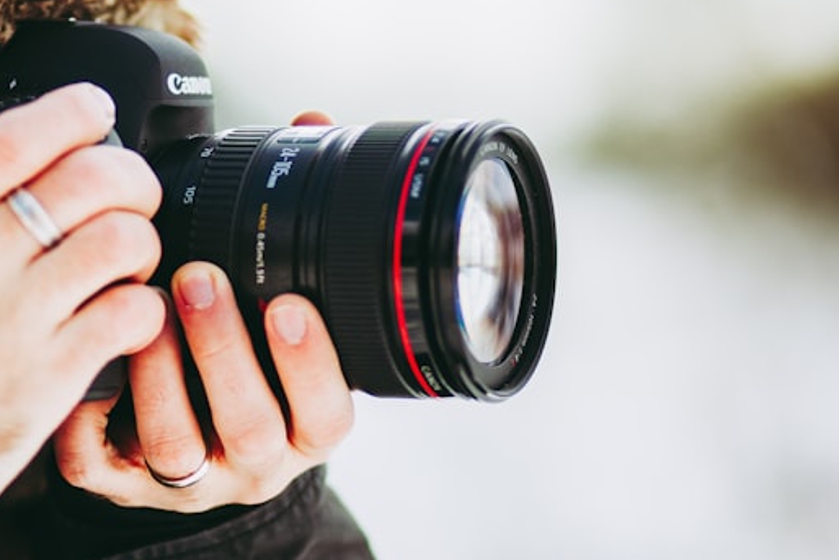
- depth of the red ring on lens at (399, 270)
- around 53.9 centimetres
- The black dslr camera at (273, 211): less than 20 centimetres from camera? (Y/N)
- N
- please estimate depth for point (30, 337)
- around 50.4 centimetres
